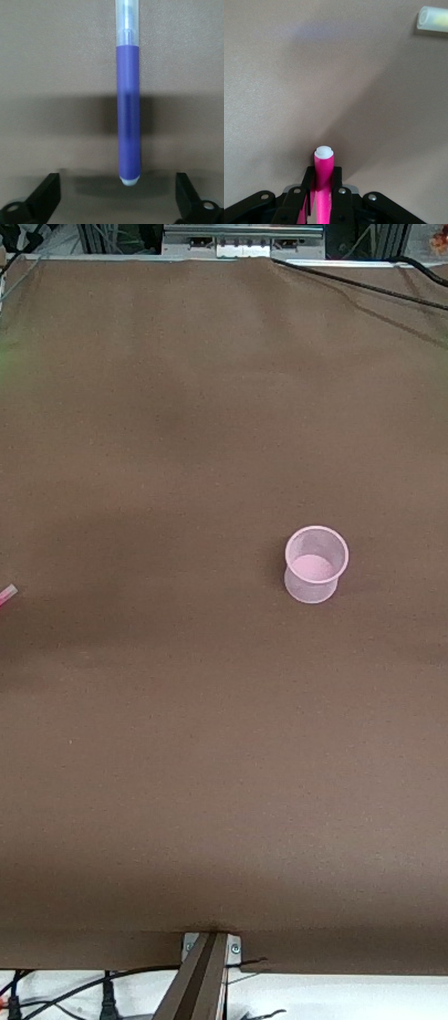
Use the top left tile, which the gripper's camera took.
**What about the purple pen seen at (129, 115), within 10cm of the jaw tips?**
Yes.

